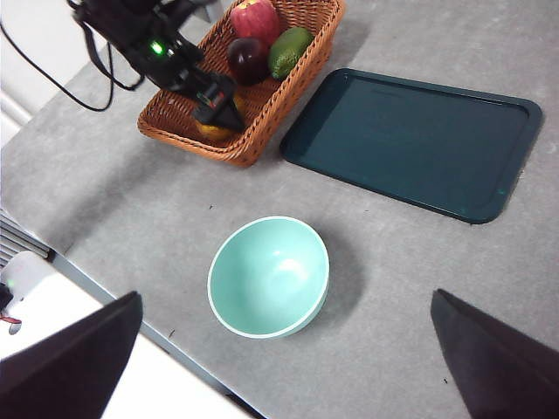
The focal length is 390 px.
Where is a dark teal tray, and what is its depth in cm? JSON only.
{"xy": [441, 148], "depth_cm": 43.6}
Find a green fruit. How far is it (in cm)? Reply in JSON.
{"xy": [288, 48], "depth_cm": 52.0}
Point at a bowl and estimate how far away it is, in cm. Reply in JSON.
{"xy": [268, 271], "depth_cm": 42.2}
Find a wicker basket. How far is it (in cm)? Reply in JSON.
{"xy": [166, 120], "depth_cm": 56.0}
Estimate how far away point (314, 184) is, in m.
0.469
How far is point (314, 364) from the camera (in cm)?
36.5
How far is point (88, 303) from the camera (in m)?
0.483
